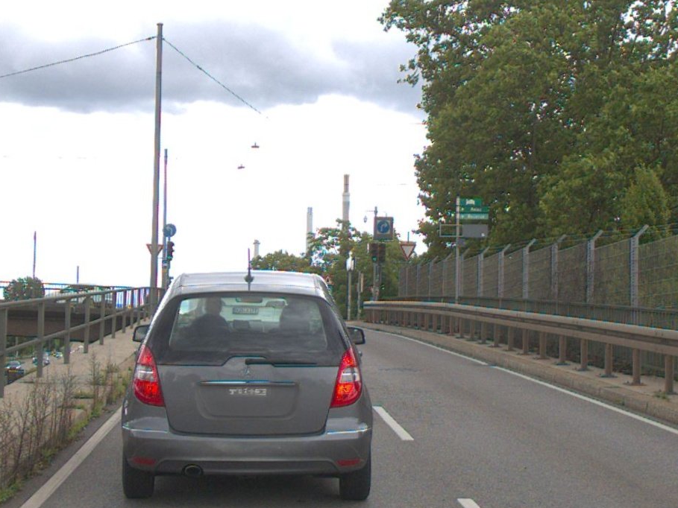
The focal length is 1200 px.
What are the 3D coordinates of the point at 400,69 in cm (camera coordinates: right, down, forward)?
(223, -641, 4406)

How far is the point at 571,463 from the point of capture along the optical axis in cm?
1030

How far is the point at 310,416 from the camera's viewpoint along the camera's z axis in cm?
790

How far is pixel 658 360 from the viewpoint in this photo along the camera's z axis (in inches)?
724

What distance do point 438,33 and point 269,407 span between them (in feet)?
124

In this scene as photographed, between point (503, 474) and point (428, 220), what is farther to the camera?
point (428, 220)

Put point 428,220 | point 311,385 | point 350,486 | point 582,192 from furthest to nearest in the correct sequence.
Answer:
1. point 428,220
2. point 582,192
3. point 350,486
4. point 311,385

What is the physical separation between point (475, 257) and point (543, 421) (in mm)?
20541

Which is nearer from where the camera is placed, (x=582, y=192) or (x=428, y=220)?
(x=582, y=192)

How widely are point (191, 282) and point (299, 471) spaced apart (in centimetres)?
143

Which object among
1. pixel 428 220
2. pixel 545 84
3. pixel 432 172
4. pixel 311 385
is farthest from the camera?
pixel 428 220

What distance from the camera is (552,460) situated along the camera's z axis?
10.5 metres

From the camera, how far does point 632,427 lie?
43.0ft

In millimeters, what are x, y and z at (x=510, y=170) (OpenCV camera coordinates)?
(5846, -2701, 41444)

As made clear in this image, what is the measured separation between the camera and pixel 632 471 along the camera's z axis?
32.9ft

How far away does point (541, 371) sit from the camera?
20188 millimetres

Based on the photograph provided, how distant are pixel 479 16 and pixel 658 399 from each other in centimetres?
2662

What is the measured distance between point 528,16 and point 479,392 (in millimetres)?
21748

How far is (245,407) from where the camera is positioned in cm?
778

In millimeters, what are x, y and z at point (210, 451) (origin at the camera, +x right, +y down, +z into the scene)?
(-833, 1224, 7762)

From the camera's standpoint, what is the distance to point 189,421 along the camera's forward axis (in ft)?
25.6

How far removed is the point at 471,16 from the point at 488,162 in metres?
5.85

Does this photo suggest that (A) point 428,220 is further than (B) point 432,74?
Yes
